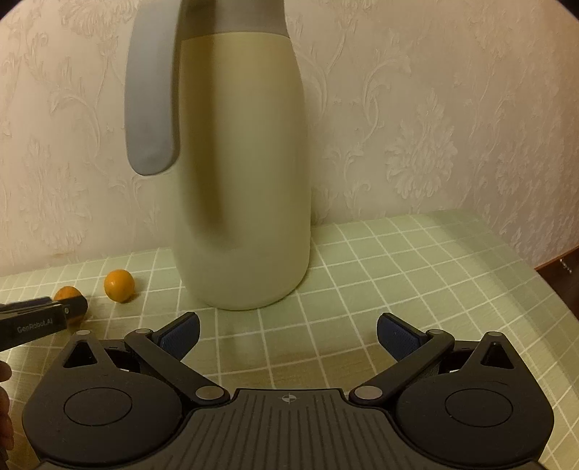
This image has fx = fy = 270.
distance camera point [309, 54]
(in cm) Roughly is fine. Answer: 23cm
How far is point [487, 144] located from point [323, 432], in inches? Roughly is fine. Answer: 19in
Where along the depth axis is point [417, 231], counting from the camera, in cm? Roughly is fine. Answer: 33cm
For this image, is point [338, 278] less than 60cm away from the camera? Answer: Yes
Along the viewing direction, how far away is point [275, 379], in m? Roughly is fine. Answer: 0.18m
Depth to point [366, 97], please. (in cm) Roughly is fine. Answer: 27cm
